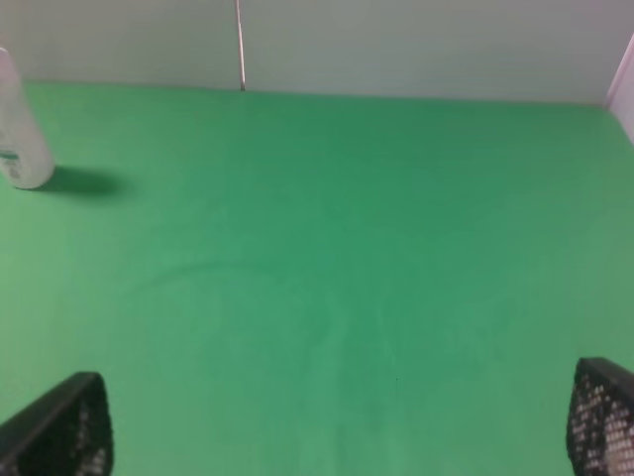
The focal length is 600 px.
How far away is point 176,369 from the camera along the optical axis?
1.375 ft

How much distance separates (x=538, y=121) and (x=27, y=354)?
0.551m

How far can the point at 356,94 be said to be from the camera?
695mm

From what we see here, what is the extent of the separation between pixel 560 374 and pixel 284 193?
279 millimetres

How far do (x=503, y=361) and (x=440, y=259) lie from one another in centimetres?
10.7

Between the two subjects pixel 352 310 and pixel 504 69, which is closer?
pixel 352 310

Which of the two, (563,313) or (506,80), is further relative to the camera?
(506,80)

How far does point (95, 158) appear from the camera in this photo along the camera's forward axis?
1.938 feet

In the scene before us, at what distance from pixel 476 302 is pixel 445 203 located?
0.121 metres

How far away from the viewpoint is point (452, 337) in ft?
1.476

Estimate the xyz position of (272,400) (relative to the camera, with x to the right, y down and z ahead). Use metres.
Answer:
(-0.031, 0.107, 0.404)

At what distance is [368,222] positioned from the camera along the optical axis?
21.30 inches

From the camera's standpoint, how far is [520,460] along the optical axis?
1.247ft

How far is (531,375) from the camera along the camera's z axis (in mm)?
428

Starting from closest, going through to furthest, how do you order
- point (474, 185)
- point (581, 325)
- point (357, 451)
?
1. point (357, 451)
2. point (581, 325)
3. point (474, 185)

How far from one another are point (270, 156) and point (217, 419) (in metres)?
0.294

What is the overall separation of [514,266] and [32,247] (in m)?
0.400

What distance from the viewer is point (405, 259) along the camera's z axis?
20.03 inches

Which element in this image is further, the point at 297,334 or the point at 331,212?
the point at 331,212

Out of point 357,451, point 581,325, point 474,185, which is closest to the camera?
point 357,451

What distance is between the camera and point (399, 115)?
0.667 metres

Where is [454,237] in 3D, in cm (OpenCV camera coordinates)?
(11.8, -0.2, 53.1)

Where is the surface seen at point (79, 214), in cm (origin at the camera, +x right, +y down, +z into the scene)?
(-20.9, -2.2, 53.1)
